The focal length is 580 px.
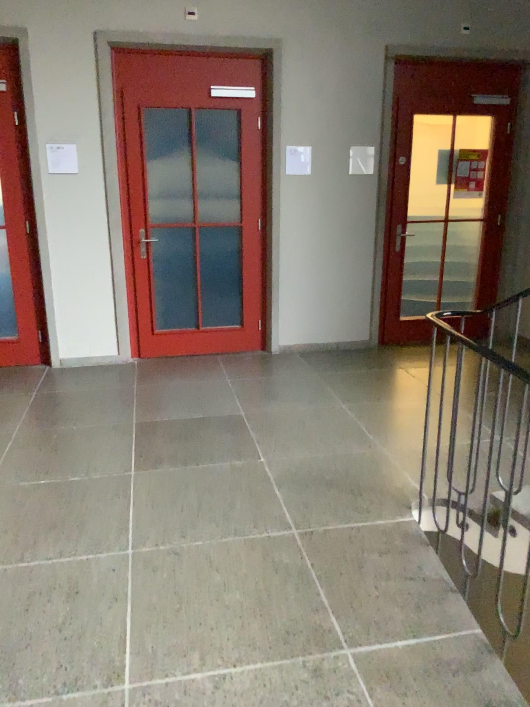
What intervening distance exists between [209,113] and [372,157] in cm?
138

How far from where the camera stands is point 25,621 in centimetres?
196

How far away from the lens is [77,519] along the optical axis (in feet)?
8.41

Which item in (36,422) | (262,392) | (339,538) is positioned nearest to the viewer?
(339,538)

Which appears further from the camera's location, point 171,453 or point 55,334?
point 55,334

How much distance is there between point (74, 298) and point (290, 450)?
2368mm

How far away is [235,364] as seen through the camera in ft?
15.5

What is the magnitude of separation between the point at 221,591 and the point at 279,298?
10.2 ft

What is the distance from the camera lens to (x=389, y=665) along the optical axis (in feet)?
5.93

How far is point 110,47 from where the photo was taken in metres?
4.26

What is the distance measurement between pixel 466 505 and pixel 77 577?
160 centimetres

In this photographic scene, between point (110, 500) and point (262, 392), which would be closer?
point (110, 500)

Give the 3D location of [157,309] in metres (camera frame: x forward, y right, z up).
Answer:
(4.84, -0.89, 0.30)

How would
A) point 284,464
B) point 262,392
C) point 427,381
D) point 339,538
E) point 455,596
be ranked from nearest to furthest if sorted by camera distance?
point 455,596, point 339,538, point 427,381, point 284,464, point 262,392

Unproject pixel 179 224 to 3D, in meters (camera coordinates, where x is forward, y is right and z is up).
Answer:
(4.71, -0.69, 0.99)

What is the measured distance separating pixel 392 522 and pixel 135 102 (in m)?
3.58

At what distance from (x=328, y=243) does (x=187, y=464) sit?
2.57 m

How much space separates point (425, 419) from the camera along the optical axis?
92.5 inches

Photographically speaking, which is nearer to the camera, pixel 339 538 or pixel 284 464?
pixel 339 538

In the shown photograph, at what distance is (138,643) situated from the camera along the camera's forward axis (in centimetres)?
188

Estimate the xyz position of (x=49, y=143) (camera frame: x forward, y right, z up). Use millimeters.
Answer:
(4312, -1592, 1502)

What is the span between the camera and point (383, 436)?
3422 mm

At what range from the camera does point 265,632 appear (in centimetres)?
193
